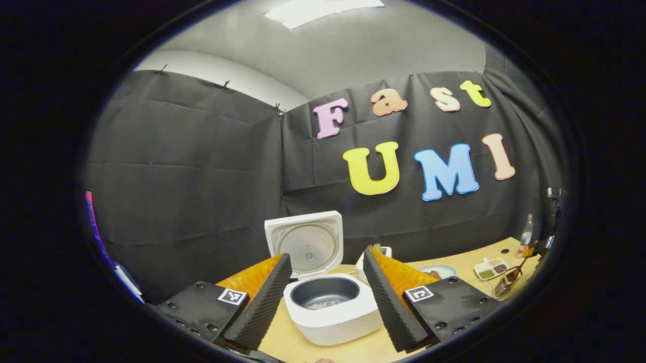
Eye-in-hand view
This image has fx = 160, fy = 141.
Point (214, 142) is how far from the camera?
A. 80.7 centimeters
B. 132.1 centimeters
A.
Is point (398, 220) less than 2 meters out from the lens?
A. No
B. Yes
B.
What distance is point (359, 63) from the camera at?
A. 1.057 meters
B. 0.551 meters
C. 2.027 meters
C.
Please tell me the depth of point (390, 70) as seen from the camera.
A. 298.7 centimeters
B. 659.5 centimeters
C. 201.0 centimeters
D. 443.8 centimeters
C.
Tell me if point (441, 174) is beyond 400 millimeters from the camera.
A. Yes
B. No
A.
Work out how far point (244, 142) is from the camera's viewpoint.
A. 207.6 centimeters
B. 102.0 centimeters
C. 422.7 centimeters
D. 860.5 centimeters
B.
